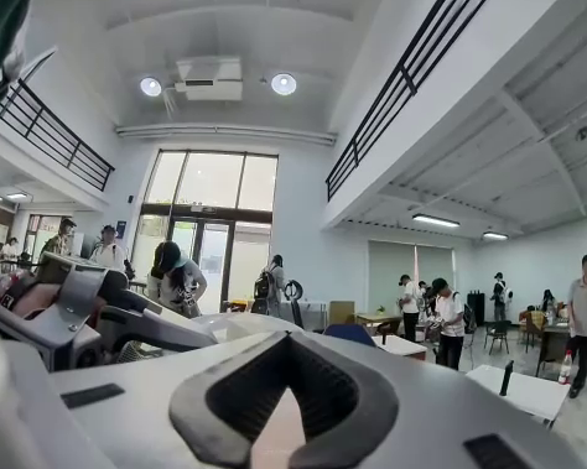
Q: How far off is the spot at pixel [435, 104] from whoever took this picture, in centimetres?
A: Approximately 110.6 cm.
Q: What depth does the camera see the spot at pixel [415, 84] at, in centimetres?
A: 148.2 cm or so.
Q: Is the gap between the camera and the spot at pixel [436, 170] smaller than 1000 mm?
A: No
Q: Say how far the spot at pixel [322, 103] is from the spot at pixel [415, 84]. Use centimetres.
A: 309.1 cm or so.
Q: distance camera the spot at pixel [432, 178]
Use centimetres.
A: It's 222.7 cm away.
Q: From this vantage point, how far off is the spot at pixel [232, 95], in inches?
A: 139.8 in or so.
